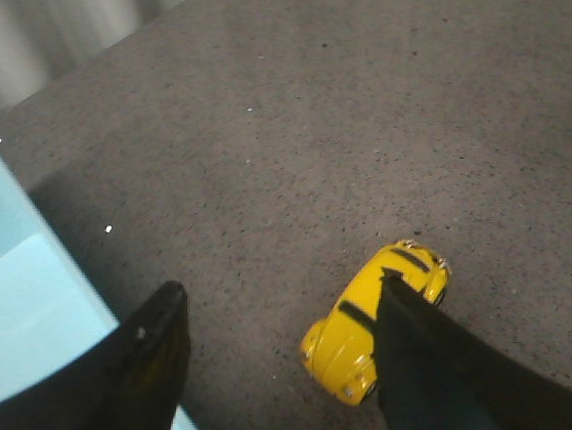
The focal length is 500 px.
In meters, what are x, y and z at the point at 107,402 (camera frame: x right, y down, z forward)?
(-0.023, 0.024, 0.067)

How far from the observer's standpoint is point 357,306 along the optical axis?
0.27 m

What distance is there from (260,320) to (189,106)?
23.0 centimetres

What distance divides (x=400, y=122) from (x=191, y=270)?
212 mm

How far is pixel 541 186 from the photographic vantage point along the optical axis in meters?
0.37

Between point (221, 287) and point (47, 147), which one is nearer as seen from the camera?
point (221, 287)

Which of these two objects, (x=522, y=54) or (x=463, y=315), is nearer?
(x=463, y=315)

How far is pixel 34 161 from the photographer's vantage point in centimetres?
44.6

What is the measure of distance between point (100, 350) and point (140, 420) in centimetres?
1.3

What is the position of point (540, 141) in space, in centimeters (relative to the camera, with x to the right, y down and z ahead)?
(19.8, -5.7, 39.7)

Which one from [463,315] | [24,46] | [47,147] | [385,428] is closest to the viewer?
[385,428]

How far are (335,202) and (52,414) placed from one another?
1.080 ft

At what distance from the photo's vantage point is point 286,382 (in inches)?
12.04

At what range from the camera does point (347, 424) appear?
0.29m

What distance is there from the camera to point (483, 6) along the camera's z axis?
509 millimetres

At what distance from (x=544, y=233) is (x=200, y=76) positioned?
0.33 metres

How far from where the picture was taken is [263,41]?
516mm

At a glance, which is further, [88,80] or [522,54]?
[88,80]

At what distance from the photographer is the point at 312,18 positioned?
0.53 meters

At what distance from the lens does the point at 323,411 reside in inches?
11.57

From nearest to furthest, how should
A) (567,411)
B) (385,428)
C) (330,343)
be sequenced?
(567,411)
(330,343)
(385,428)

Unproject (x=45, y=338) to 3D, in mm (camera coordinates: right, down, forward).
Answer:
(-160, 82, 339)

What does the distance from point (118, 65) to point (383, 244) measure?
34.3 cm
